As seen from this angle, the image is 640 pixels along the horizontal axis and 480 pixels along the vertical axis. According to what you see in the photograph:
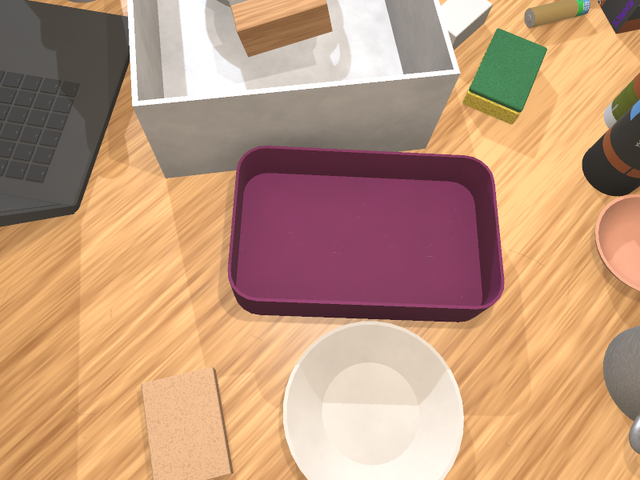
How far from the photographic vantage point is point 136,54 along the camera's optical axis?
434 millimetres

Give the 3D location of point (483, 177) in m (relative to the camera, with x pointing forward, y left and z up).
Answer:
(0.501, -0.150, 0.058)

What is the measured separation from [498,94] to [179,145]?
12.46 inches

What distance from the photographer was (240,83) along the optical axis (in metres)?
0.57

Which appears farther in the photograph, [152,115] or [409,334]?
[409,334]

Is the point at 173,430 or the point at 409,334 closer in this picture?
the point at 173,430

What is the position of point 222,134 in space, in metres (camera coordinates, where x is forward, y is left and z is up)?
(0.469, 0.084, 0.091)

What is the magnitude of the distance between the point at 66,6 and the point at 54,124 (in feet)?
0.48

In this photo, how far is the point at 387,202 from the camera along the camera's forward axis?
0.53 metres

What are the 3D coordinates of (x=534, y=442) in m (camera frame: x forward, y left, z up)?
(0.459, -0.180, -0.171)

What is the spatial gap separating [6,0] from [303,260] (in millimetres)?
424

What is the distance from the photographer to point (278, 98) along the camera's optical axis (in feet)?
1.42

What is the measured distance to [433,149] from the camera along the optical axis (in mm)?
554

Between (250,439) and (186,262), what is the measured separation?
16.6cm

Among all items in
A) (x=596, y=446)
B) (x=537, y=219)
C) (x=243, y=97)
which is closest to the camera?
(x=243, y=97)

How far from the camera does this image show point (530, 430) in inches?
18.20

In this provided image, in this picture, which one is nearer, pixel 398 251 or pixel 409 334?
pixel 409 334

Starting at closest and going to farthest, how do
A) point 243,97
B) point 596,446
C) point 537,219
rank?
1. point 243,97
2. point 596,446
3. point 537,219

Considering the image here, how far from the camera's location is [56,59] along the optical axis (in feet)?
1.81

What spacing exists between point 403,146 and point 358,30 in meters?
0.15

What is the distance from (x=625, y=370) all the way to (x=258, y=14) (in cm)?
42.6

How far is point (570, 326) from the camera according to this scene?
1.629 ft

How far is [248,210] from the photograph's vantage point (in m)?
0.52
